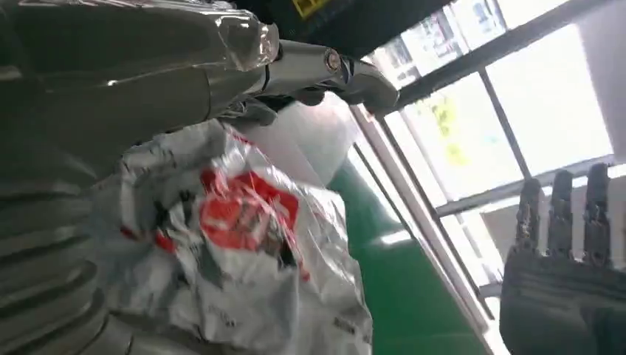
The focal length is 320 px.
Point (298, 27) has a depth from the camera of 34 centimetres.
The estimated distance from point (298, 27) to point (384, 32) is 9 centimetres.
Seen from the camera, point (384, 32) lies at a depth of 32 centimetres.
